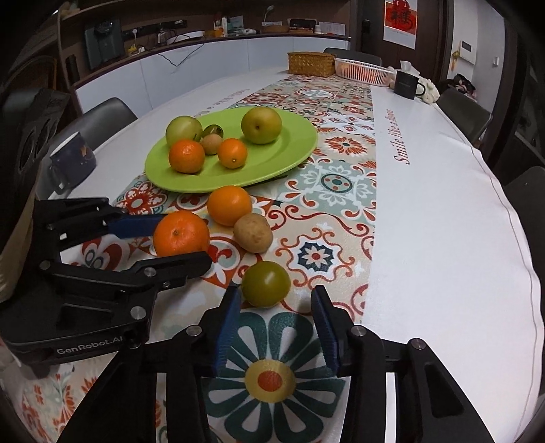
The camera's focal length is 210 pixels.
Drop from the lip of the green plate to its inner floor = 1.6cm
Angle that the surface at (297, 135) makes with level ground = 19°
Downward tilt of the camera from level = 49°
